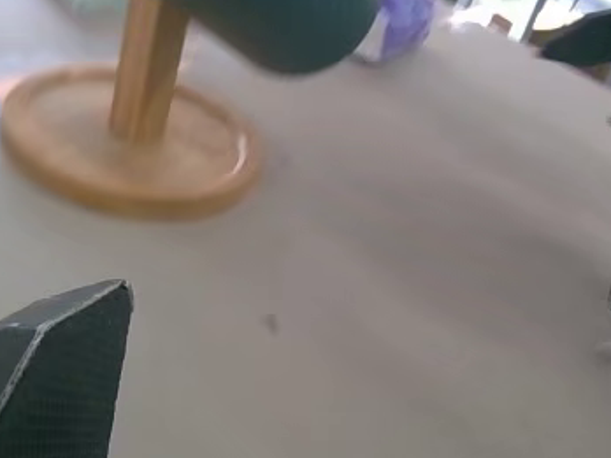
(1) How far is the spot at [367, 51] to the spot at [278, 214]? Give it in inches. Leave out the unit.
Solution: 9.9
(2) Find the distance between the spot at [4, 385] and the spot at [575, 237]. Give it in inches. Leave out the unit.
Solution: 15.2
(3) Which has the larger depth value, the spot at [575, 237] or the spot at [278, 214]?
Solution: spot at [575, 237]
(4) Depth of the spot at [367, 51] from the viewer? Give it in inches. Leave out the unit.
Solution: 21.2
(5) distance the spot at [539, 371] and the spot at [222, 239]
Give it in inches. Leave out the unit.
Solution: 5.8
